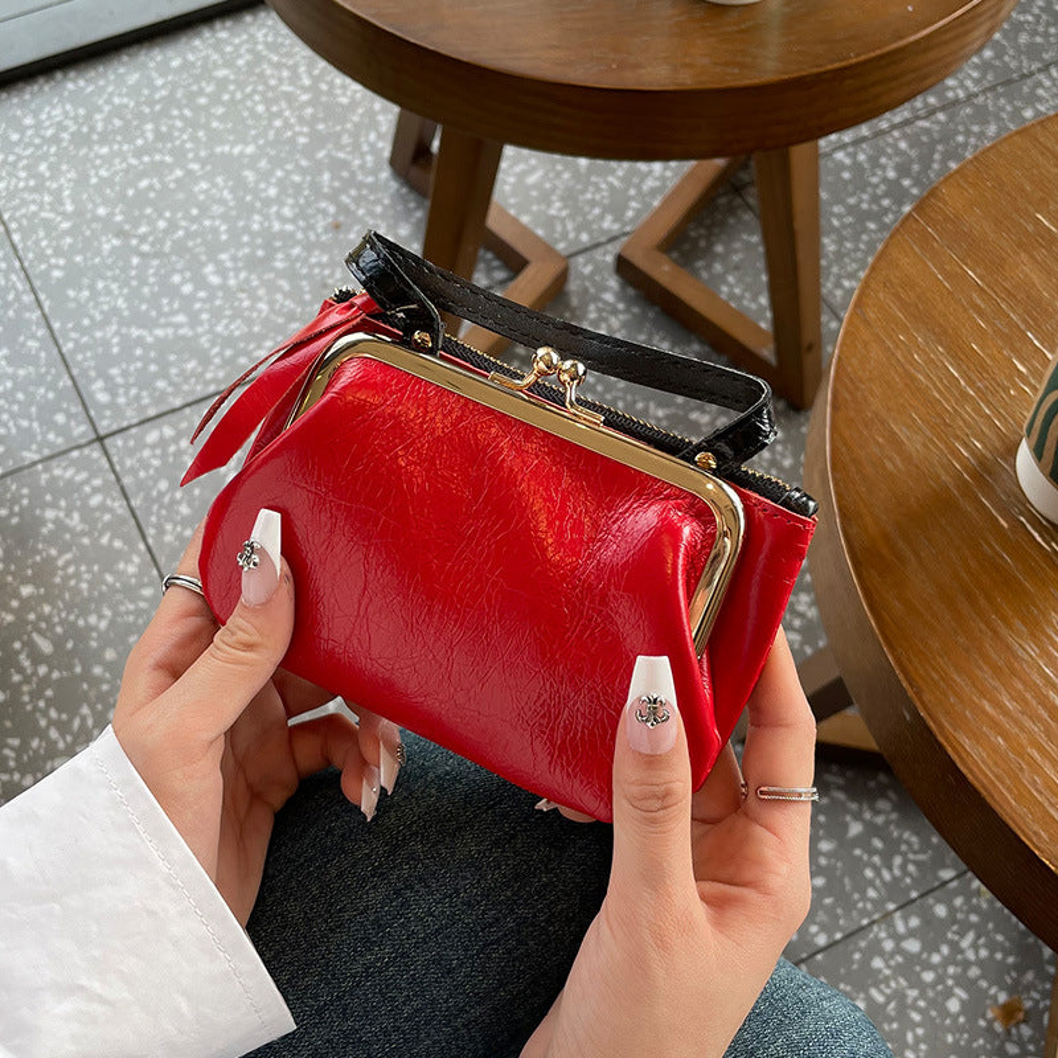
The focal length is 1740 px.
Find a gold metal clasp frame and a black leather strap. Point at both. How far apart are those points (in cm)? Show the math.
Gold metal clasp frame: at (569, 430), depth ≈ 46.2 cm
Black leather strap: at (595, 351), depth ≈ 47.1 cm
Difference across the image ≈ 2.3 cm
Depth difference = 47.1 - 46.2 = 0.9 cm
Total distance = √(difference across the image² + depth difference²) = √(2.3² + 0.9²) = 2.5 cm
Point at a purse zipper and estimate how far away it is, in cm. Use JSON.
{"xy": [648, 434], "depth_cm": 47.3}
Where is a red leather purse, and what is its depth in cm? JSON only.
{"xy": [501, 529], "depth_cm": 45.9}
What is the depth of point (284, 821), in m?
0.534
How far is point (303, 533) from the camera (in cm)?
47.6
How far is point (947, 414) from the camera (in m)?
0.520
